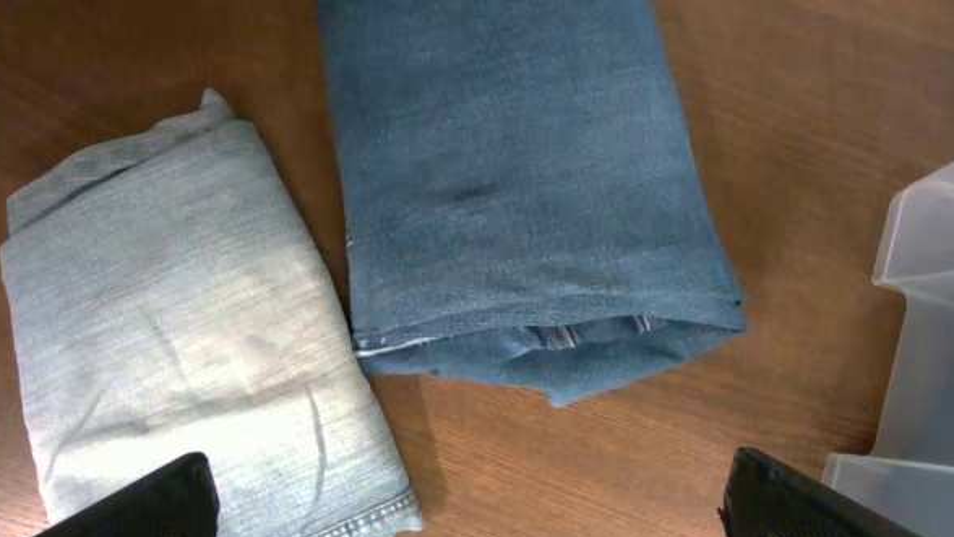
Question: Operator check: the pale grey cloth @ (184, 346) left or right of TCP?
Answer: left

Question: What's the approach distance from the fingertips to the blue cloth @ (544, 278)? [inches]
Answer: roughly 6.0 inches

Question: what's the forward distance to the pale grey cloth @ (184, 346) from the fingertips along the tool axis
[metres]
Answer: roughly 0.154 metres

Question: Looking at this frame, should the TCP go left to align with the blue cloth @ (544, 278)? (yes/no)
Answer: no

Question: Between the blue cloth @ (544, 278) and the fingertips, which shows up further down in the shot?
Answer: the fingertips

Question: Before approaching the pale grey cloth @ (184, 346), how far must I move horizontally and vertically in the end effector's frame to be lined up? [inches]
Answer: left: 5.8 inches; down: 2.7 inches

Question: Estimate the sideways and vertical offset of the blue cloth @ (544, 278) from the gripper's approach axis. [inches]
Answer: right: 1.3 inches; down: 1.2 inches

